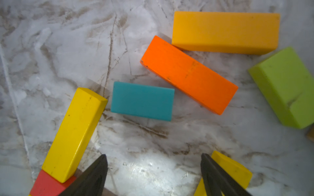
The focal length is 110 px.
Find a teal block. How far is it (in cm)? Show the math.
Position in the image: (142, 100)
Endpoints: (112, 97), (172, 105)
Size in pixels = sqrt((172 - 112)^2 + (105 - 97)^2) = 61 px
Physical size ≈ 5.9 cm
Distance = focal length * physical size / size in pixels = 110 * 5.9 / 61 = 10.6 cm
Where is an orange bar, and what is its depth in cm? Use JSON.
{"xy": [188, 74], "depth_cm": 10.2}
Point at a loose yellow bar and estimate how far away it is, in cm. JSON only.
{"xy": [234, 169], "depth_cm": 9.4}
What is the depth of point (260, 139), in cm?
10.5
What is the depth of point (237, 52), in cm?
10.8
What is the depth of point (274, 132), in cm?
10.4
